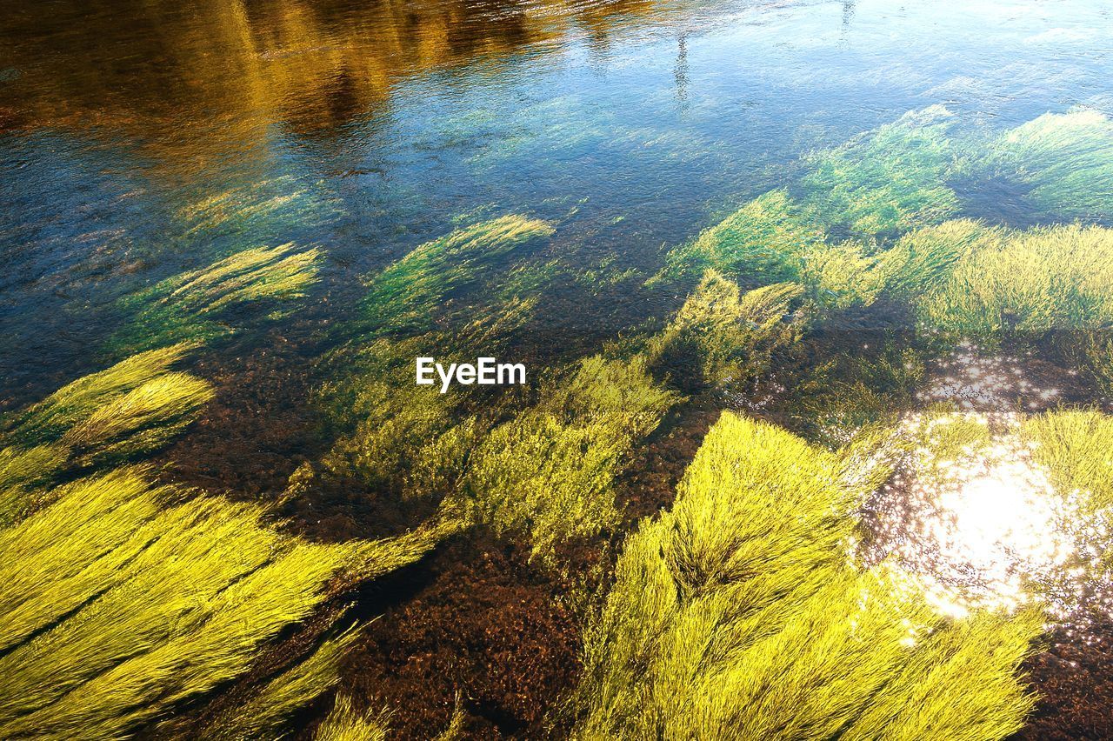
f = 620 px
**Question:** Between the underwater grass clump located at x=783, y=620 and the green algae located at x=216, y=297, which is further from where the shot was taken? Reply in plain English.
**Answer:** As for the green algae located at x=216, y=297 and the underwater grass clump located at x=783, y=620, the farther away is the green algae.

